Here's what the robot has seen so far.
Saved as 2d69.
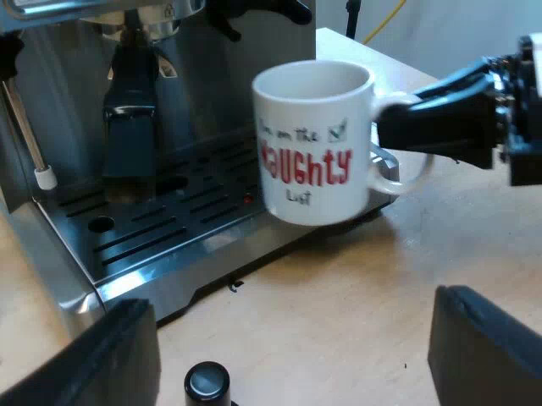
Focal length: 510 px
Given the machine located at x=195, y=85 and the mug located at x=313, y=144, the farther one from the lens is the machine.
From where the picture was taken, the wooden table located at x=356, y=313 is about 40.7 cm away.
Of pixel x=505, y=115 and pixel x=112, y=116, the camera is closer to pixel x=112, y=116.
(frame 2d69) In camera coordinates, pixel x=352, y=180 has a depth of 34.9 cm.
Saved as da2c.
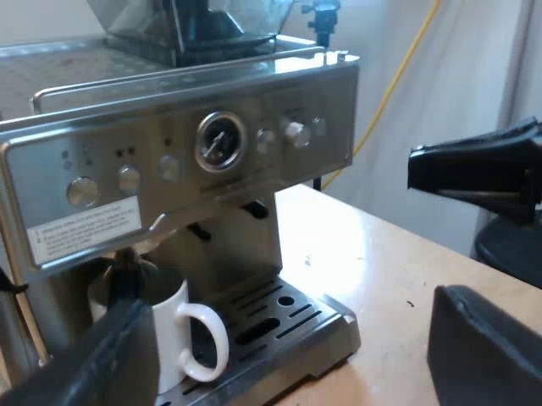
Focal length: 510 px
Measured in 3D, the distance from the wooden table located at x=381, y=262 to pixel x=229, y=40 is 43.3 cm.
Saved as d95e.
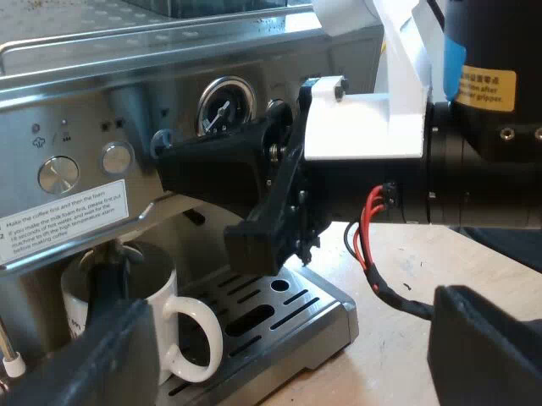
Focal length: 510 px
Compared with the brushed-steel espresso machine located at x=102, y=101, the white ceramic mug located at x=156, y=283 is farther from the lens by 12.8 cm.
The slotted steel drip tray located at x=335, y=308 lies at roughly 49.8 cm from the camera.
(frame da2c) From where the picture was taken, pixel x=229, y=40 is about 42.6 cm away.
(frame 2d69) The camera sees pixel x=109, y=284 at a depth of 34.1 cm.
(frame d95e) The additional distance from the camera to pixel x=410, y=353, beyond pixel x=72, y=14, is 21.3 cm.
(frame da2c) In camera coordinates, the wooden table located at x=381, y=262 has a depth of 75.0 cm.
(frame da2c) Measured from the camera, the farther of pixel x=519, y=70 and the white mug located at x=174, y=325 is pixel x=519, y=70.
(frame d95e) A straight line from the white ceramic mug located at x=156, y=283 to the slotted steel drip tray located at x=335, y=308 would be 19.5 cm long.
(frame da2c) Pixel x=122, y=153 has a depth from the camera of 32.0 cm.
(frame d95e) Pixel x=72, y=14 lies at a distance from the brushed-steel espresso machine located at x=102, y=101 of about 11.1 cm.
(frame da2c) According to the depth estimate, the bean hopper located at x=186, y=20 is 39.8 cm from the camera.
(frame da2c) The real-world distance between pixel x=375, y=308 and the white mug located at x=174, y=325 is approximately 31.0 cm.
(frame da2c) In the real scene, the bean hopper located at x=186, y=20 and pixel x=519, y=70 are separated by 104.8 cm, point to point.
